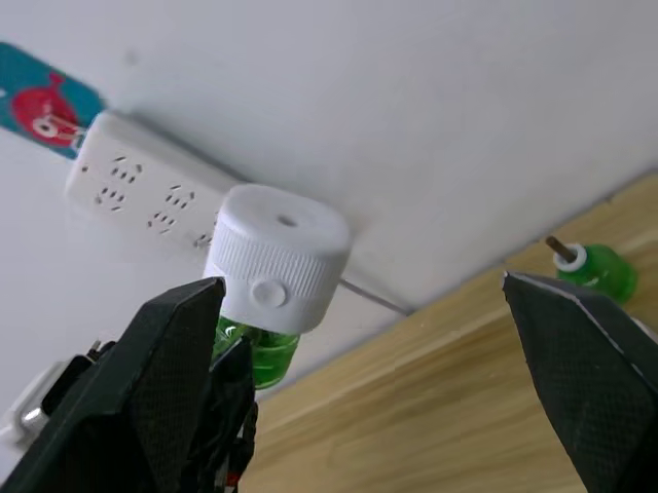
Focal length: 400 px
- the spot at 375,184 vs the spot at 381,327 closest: The spot at 375,184
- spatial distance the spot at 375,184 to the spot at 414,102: 0.08 m
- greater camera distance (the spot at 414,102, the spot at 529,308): The spot at 414,102
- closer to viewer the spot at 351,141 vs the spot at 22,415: The spot at 22,415
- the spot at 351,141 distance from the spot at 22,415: 0.25 m
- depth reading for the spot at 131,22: 0.25 m
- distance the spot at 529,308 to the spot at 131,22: 0.27 m
